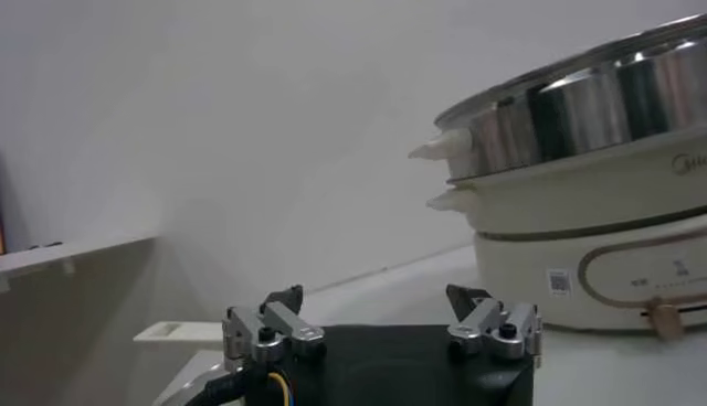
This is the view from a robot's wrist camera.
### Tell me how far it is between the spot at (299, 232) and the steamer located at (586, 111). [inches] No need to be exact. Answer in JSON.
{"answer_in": 22}

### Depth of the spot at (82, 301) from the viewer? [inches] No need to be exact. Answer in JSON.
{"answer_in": 28}

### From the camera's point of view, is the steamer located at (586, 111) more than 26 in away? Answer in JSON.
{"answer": false}

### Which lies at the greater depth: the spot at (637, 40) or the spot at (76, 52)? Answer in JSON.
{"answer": "spot at (76, 52)"}

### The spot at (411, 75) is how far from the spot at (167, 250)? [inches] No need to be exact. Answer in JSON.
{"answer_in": 23}

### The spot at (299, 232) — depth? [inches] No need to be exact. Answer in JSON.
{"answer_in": 29}

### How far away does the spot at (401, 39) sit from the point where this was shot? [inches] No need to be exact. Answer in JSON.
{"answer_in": 28}

